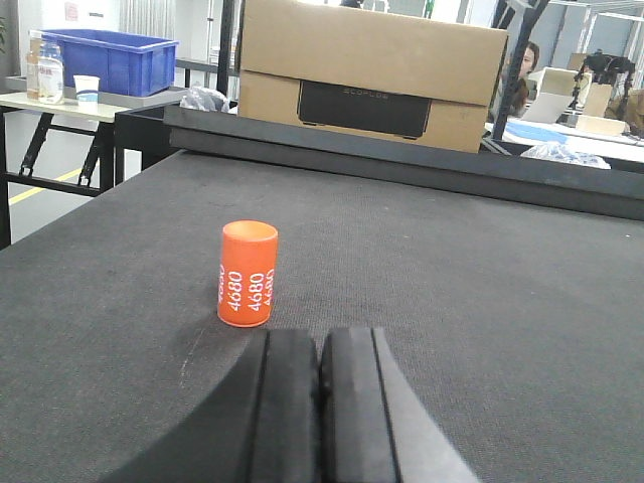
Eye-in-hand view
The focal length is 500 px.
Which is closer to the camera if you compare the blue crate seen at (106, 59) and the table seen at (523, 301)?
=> table
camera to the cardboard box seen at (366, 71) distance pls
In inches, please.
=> 34.8
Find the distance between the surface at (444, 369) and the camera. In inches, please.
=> 15.6
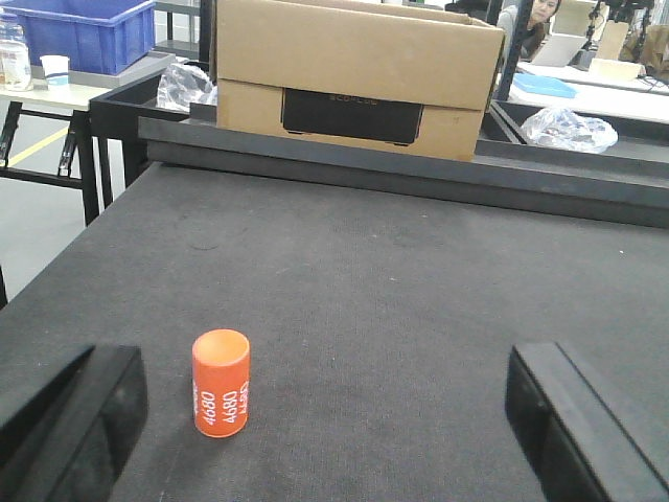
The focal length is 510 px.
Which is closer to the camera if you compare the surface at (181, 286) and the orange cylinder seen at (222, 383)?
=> orange cylinder seen at (222, 383)
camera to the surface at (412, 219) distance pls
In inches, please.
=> 32.9
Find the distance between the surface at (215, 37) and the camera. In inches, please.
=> 33.3
